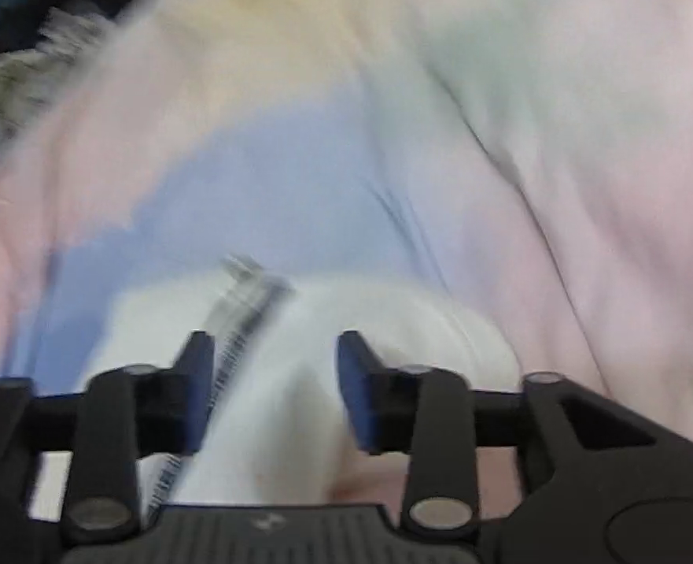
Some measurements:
Guess how far the spot at (11, 257) is from the lens.
A: 9.3 inches
B: 15.8 inches
Answer: B: 15.8 inches
Depth reading at the pastel sheet seen at (538, 73)?
A: 15.9 inches
B: 10.6 inches
Answer: B: 10.6 inches
Depth to the spot at (270, 42), please.
A: 9.9 inches
B: 27.5 inches
C: 16.5 inches
Answer: C: 16.5 inches
I'm trying to tell which is farther from the camera, the spot at (448, 272) or the spot at (315, 98).
A: the spot at (448, 272)
B: the spot at (315, 98)
Answer: B: the spot at (315, 98)
The spot at (219, 32) is it farther from camera than the spot at (366, 135)?
A: No
B: Yes
Answer: B: Yes
How far off is the spot at (466, 99) from whoever took this picture?
A: 26.0 inches
B: 11.8 inches
C: 17.5 inches
D: 8.0 inches
Answer: B: 11.8 inches
